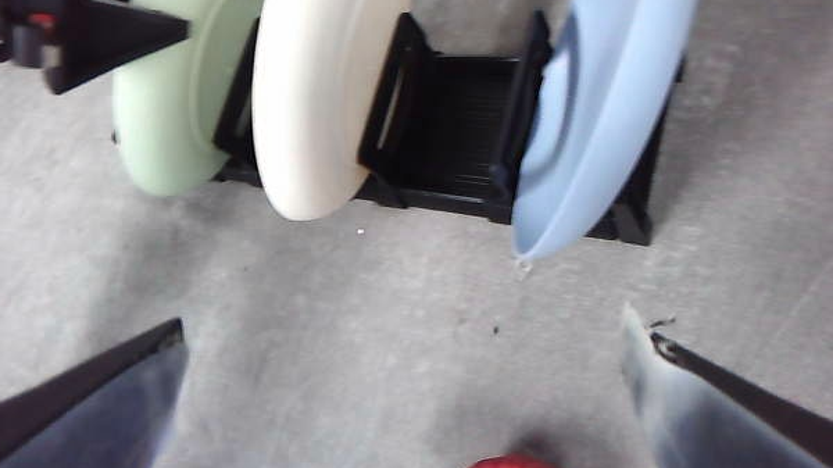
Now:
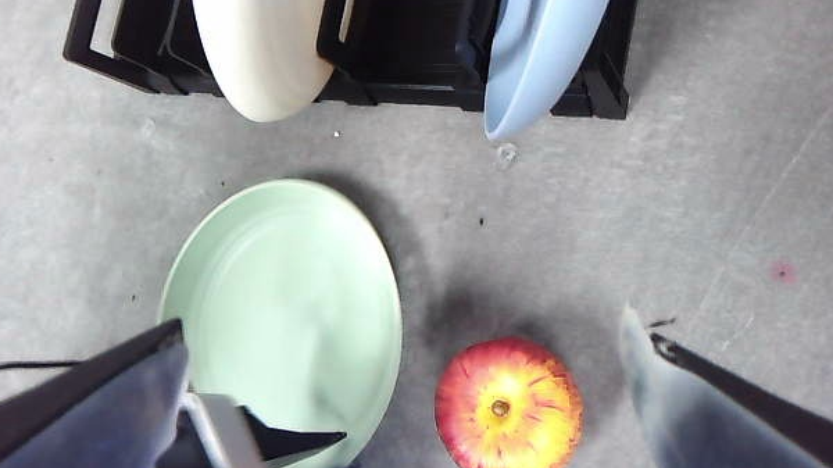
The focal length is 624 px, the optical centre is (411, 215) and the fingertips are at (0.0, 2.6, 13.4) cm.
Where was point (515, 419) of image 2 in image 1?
out of view
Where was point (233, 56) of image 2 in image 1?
[280, 155]
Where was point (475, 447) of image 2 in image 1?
out of view
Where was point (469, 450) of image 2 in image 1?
out of view
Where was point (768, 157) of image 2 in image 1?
[779, 294]
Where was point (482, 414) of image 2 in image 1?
out of view
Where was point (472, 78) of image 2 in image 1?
[502, 193]
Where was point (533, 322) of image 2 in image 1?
[543, 440]
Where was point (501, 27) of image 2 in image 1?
[532, 147]
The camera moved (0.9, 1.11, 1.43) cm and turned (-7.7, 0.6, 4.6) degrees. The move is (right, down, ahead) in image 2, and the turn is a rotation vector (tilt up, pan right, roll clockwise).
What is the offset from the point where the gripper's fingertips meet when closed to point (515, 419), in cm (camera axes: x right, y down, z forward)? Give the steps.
Same point in image 1: out of view, so can't triangulate
Depth ~ 29.2 cm
Right of the camera = (x - centre x) * depth / focal length = (515 - 411) * 29.2 / 624 = 4.9 cm
Down from the camera = (y - centre y) * depth / focal length = (419 - 215) * 29.2 / 624 = 9.5 cm
Offset = (right, down, depth) - fingertips = (4.9, 9.5, 29.2) - (0.0, 2.6, 13.4) = (4.9, 6.9, 15.8) cm
Would the fingertips close on that exact spot? no
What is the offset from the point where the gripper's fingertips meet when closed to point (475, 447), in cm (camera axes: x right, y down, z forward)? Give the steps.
Same point in image 1: out of view, so can't triangulate
Depth ~ 29.5 cm
Right of the camera = (x - centre x) * depth / focal length = (475 - 411) * 29.5 / 624 = 3.0 cm
Down from the camera = (y - centre y) * depth / focal length = (447 - 215) * 29.5 / 624 = 11.0 cm
Offset = (right, down, depth) - fingertips = (3.0, 11.0, 29.5) - (0.0, 2.6, 13.4) = (3.0, 8.4, 16.1) cm
Would the fingertips close on that exact spot? no
